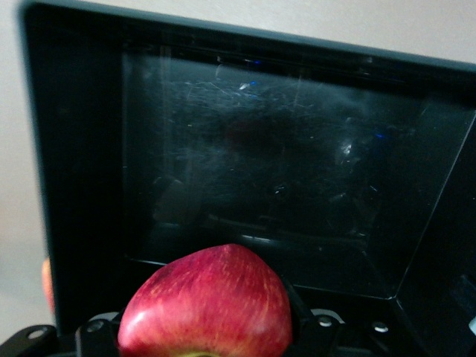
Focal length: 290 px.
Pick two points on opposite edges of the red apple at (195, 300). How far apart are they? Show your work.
Actual size ≈ 6.0 cm
Endpoints: (130, 300), (288, 300)
Size in the image = 288 − 130 = 158 px
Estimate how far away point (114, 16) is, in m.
0.137
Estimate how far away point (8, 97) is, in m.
0.258
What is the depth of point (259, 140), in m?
0.254
